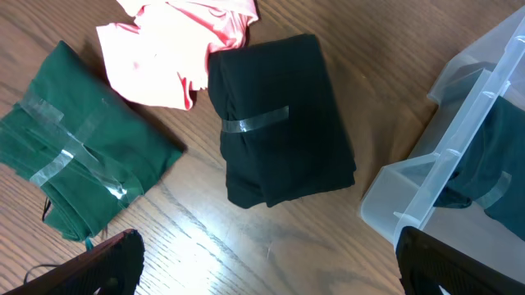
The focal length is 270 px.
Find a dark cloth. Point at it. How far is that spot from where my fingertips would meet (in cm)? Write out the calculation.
Where the fingertips would meet: pixel (261, 242), depth ≈ 9.5 cm
Dark cloth: pixel (289, 158), depth ≈ 26.9 cm
Forward = object depth - fingertip depth = 26.9 - 9.5 = 17.4 cm
Right of the fingertips ≈ 2.6 cm
Down from the fingertips ≈ -2.3 cm
Distance = √(forward² + right² + down²) = √(17.4² + 2.6² + (-2.3)²) = 17.7 cm
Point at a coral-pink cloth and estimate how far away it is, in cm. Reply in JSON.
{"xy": [156, 52], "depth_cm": 29.5}
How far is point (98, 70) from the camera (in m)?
0.316
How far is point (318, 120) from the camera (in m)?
0.284
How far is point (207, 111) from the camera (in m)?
0.317
